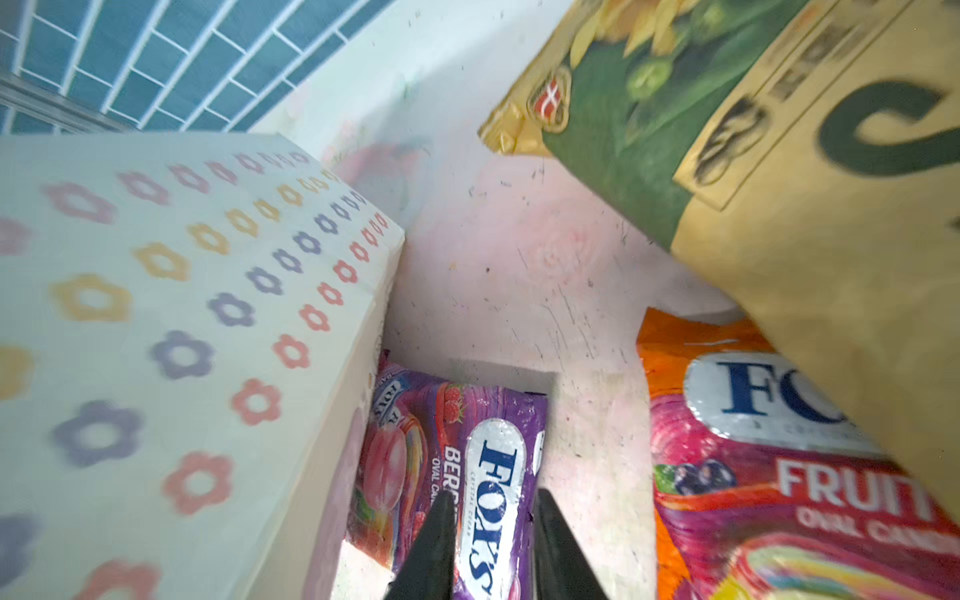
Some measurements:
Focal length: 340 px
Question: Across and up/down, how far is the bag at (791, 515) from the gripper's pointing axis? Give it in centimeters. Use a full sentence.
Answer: The sideways and vertical offset from the gripper's axis to the bag at (791, 515) is 10.3 cm to the right and 2.0 cm down.

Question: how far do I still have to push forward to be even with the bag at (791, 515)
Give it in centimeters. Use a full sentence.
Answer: The fingertips would draw level with the bag at (791, 515) after a forward move of 1.0 cm.

